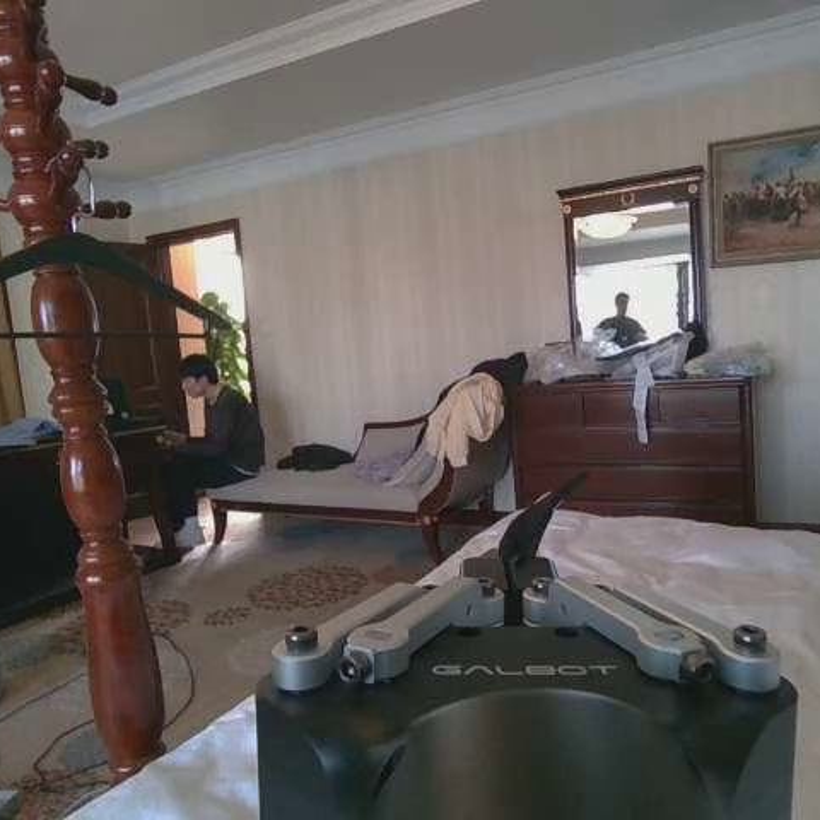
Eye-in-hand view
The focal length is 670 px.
[INFO] width of the cream garment seen at (467, 414): 30 cm
[INFO] the cream garment seen at (467, 414) max extent: 47 cm
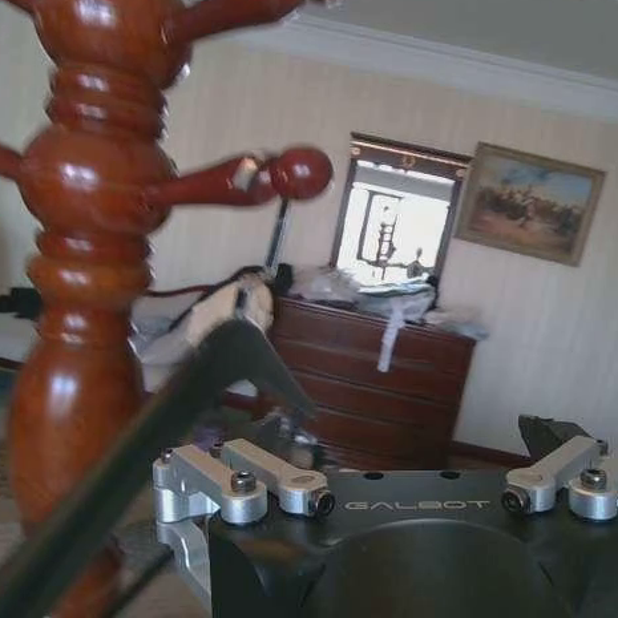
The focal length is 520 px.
[INFO] width of the framed painting: 82 cm
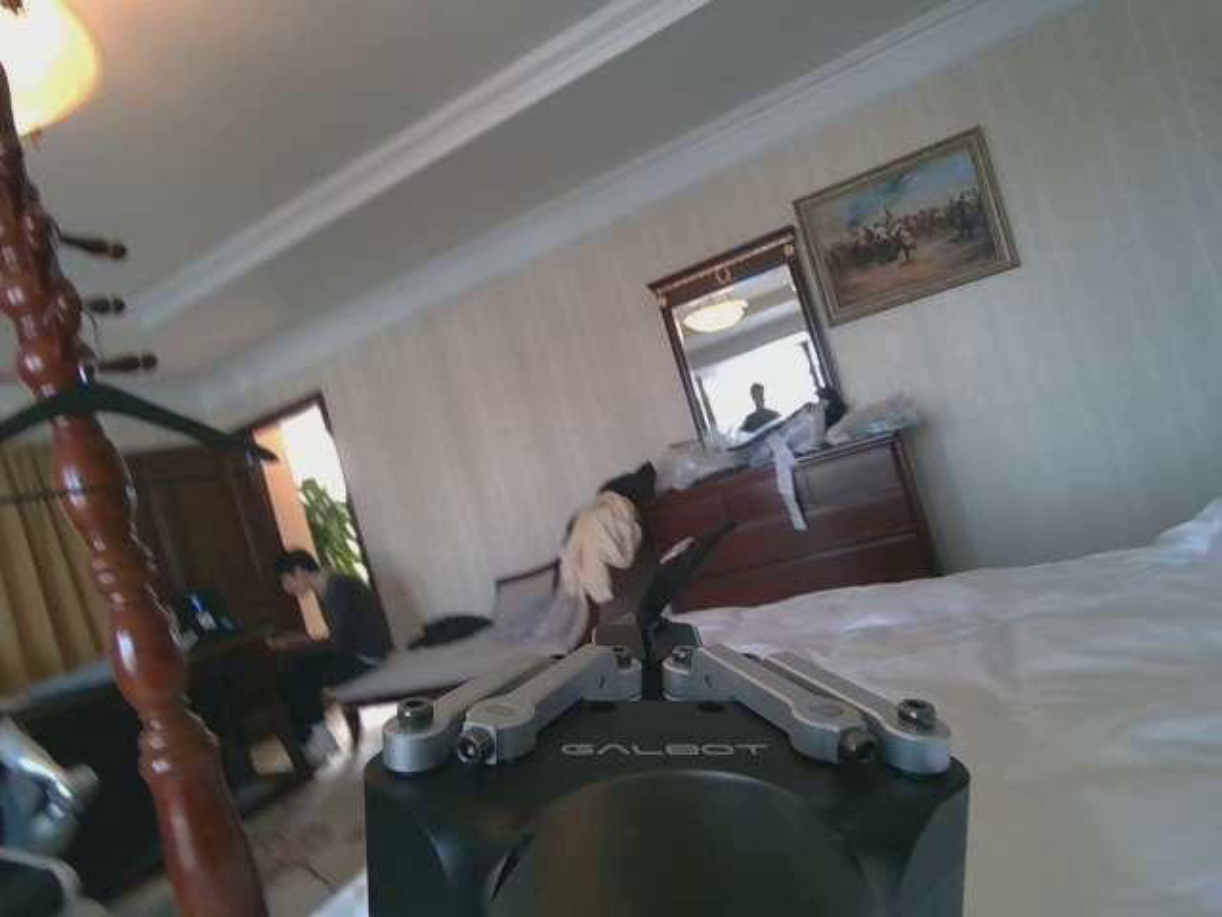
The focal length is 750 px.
[INFO] width of the black cloth seen at (358, 629): 28 cm
